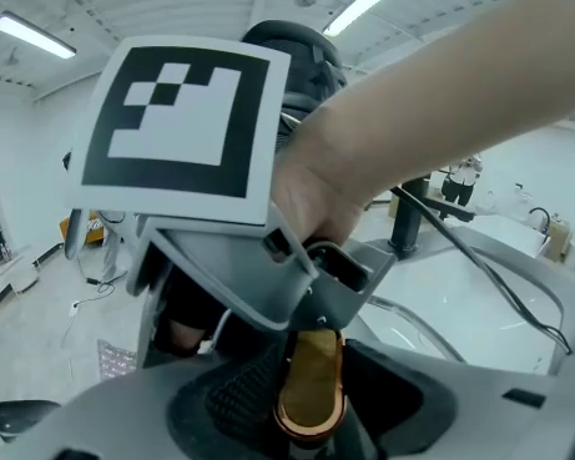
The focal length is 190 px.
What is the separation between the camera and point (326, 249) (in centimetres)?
10.6

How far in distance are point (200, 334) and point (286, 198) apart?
0.275 ft

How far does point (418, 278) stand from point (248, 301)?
1.078 ft

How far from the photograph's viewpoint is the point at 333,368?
66mm

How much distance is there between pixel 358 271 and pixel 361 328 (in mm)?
114

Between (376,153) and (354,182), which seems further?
(354,182)

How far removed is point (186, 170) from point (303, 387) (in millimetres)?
91

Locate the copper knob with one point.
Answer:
(314,368)

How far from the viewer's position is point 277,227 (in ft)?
0.221

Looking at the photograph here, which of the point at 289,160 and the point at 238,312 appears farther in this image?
the point at 289,160

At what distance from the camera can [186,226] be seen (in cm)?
5.9

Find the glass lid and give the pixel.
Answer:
[417, 322]

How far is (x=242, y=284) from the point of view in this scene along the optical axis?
6.9 cm

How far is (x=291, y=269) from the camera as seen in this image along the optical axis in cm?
7.6

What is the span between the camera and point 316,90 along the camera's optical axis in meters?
0.311

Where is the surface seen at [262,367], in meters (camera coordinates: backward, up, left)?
(-0.057, -0.049, 0.010)

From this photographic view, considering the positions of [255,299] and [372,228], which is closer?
[255,299]

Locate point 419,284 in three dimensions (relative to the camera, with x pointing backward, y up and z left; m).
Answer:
(-0.264, -0.091, -0.224)

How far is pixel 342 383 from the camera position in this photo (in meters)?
0.062
